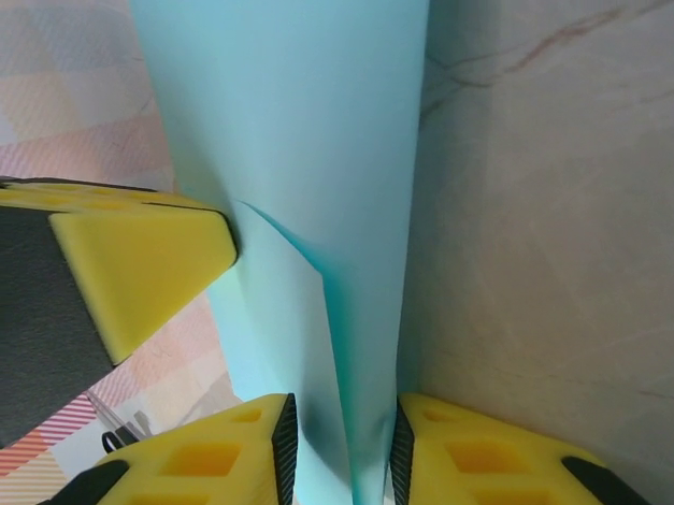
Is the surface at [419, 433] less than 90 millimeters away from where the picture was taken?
Yes.

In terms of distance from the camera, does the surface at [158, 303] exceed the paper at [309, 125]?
Yes.

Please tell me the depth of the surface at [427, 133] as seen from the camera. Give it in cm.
6.5 centimeters.

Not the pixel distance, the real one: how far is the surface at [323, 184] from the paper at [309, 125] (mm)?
11 millimeters.

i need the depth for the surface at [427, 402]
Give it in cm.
8.1 centimeters.

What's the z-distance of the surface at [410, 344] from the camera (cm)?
8.8 centimeters.

